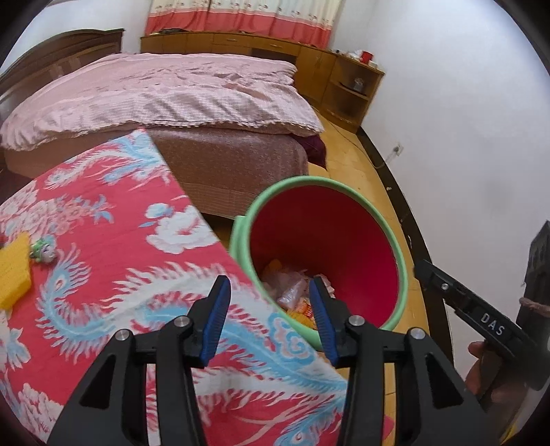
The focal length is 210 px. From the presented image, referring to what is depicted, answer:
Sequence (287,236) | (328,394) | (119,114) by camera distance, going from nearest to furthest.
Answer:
(328,394), (287,236), (119,114)

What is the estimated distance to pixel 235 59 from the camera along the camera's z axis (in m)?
1.27

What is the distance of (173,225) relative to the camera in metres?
0.20

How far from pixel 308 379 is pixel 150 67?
1730mm

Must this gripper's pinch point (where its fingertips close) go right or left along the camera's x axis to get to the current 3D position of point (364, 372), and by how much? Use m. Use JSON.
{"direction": "right", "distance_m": 0.029}

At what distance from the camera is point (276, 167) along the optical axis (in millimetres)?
613

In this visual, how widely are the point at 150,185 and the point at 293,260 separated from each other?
1.094 ft

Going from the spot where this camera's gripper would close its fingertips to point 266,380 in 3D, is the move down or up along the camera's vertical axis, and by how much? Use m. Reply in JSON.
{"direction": "down", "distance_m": 0.082}

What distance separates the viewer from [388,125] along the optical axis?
57.76 inches

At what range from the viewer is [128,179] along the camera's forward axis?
228 mm

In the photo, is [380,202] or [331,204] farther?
[380,202]

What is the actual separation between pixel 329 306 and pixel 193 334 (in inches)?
2.34

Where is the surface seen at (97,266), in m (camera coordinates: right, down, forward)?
(-0.170, 0.038, 0.151)

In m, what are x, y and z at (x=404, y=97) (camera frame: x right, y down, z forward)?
(1.071, -1.053, 1.226)

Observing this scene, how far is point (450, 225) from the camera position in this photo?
814 mm

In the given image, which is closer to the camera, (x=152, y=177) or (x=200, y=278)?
(x=200, y=278)

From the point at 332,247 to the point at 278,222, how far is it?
131 millimetres

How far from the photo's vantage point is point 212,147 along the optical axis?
55.9cm

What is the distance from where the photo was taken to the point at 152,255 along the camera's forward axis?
0.575ft

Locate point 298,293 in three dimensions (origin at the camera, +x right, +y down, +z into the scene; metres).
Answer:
(0.051, 0.131, 0.405)

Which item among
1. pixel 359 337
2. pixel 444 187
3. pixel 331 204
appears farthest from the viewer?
pixel 444 187

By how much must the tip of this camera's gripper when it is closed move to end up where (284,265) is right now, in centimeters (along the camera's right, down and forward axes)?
(2.7, 5.1, 34.1)

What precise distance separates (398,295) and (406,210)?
1.21 meters

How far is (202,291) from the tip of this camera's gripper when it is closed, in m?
0.07

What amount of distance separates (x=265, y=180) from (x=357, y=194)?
0.36m

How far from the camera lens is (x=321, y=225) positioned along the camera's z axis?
0.38m
